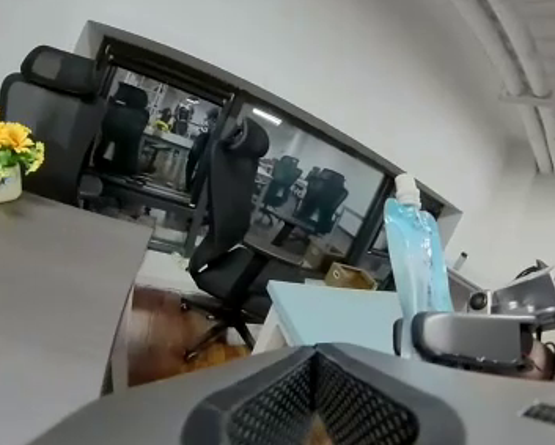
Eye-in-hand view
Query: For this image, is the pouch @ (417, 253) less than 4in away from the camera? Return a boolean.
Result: False
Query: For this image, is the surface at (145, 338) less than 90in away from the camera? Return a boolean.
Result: True
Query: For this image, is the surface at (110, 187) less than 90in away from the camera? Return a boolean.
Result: True
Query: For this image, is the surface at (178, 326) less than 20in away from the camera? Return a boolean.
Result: False
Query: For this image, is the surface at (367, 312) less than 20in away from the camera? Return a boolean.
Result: False
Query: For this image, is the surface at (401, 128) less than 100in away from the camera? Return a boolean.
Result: True
